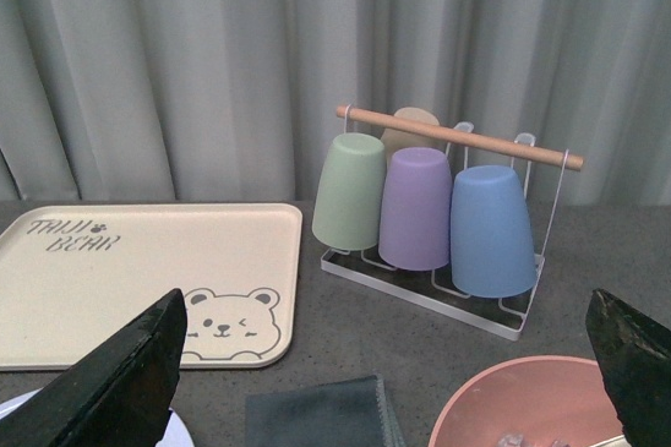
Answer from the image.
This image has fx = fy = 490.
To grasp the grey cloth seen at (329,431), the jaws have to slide left.
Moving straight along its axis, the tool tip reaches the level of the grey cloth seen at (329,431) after 6 inches.
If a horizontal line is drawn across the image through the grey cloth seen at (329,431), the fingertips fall above it.
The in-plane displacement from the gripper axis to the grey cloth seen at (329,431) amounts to 1 inch to the left and 11 inches down.
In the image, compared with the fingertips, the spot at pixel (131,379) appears lower.
